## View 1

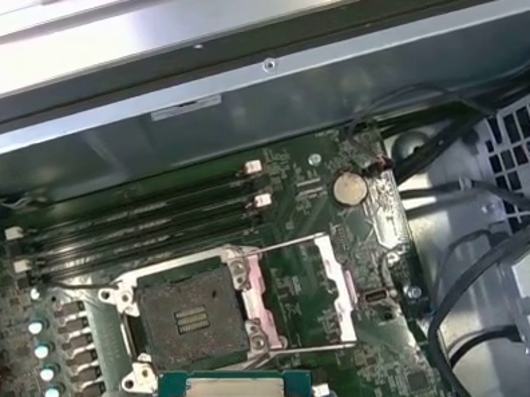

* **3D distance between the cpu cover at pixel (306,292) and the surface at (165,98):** 18.0 cm.
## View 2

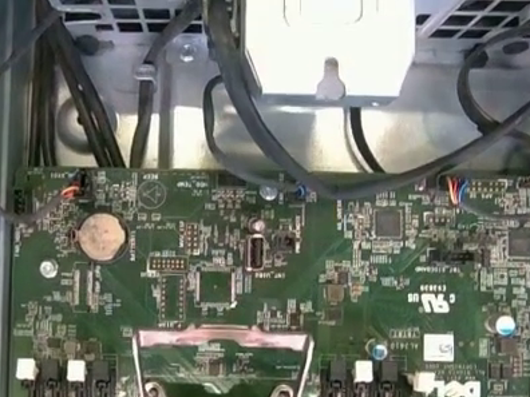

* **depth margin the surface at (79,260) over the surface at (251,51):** 6.7 cm.
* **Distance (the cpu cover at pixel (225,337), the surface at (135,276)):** 4.7 cm.
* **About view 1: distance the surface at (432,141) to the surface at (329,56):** 18.5 cm.
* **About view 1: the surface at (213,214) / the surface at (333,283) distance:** 8.4 cm.
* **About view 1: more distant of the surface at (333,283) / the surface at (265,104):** The surface at (333,283).
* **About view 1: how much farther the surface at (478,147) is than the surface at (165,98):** 17.8 cm.
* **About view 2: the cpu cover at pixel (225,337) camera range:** 22.4 cm.
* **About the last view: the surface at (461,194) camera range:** 22.3 cm.
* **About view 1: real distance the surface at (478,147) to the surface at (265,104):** 17.1 cm.
